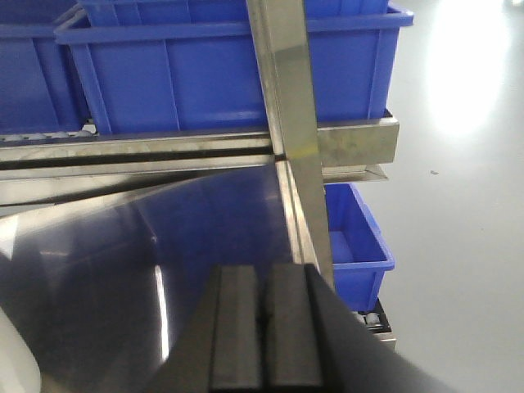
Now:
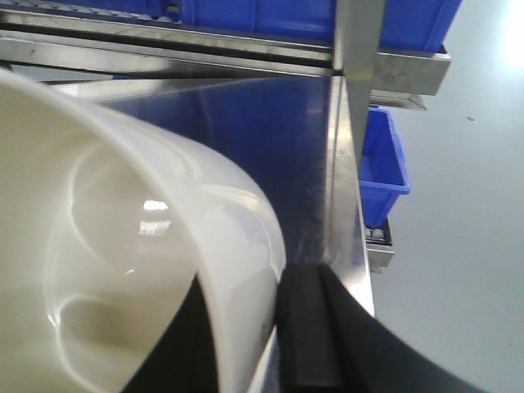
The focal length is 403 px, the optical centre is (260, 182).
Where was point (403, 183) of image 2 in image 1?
[385, 258]
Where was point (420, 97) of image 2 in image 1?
[377, 167]
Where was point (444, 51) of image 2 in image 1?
[390, 114]
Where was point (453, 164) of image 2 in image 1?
[430, 222]
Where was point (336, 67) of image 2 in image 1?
[277, 152]
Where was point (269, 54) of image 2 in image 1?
[202, 150]
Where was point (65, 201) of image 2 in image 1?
out of view
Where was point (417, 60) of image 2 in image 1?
[364, 129]
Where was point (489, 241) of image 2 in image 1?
[490, 299]
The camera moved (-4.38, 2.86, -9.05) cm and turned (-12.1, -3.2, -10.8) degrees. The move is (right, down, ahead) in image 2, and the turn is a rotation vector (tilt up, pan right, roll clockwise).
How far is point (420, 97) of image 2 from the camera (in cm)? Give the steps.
Same point in image 1: (377, 167)
Lens distortion: small
Corrected for the turn = (377, 167) rotated by (12.1, 3.2, 10.8) degrees = (414, 105)
Parallax in y = 105 - 97 = 8 px, too small to triangulate
Estimated depth ≈ 74.5 cm
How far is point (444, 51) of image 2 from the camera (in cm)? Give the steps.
Same point in image 1: (390, 114)
Lens distortion: small
Corrected for the turn = (390, 114) rotated by (12.1, 3.2, 10.8) degrees = (443, 50)
Parallax in x = 443 - 444 = -1 px, too small to triangulate
Estimated depth ≈ 65.6 cm
